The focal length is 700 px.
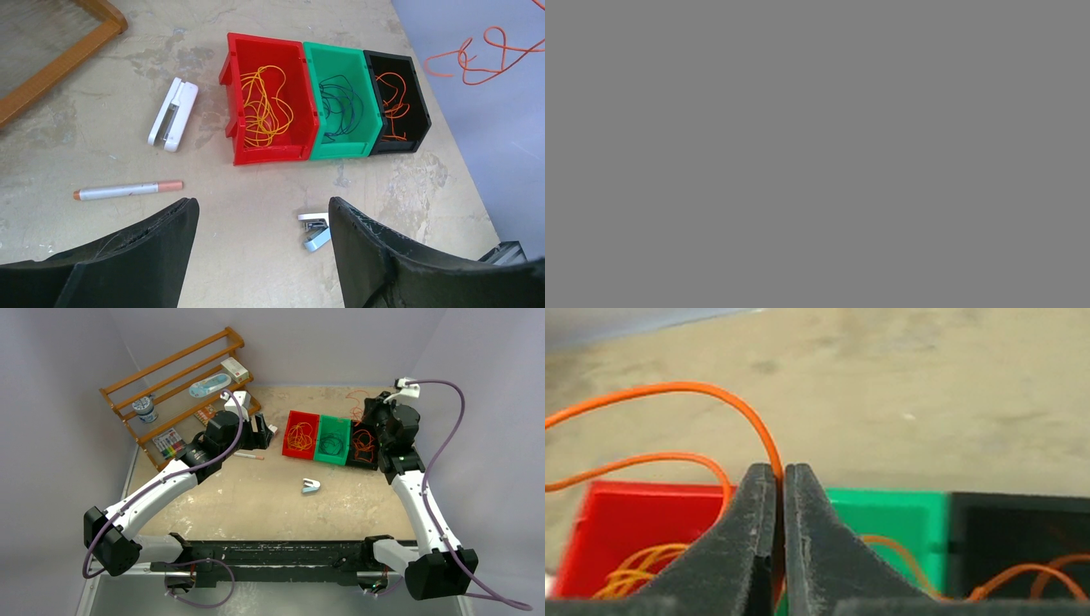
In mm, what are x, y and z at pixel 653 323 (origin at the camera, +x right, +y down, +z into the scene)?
(-157, -132, 650)

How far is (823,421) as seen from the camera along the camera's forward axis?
55.2 cm

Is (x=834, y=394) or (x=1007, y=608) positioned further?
(x=834, y=394)

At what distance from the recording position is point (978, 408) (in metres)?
0.52

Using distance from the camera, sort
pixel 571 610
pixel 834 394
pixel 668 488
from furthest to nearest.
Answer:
1. pixel 834 394
2. pixel 668 488
3. pixel 571 610

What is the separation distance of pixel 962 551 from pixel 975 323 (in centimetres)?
23.9

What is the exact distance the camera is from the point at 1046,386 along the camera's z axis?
0.52 meters

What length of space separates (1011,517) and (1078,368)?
0.586 feet

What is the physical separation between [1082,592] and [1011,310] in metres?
0.25

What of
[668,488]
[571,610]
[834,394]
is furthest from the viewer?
[834,394]

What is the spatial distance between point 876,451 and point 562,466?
0.27 m

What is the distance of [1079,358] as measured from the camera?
1.720ft

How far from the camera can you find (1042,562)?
41.9 centimetres

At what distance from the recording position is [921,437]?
52.3 centimetres

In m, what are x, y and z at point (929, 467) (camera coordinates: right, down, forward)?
(0.080, 0.003, 0.509)

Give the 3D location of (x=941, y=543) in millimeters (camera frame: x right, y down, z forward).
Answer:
(68, 44, 395)

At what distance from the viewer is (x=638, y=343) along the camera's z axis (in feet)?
2.12

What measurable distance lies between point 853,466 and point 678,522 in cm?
13.7

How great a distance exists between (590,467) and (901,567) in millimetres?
292

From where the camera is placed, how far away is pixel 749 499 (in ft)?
0.39

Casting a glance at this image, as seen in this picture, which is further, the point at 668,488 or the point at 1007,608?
the point at 668,488

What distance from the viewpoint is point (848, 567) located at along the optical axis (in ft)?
0.30
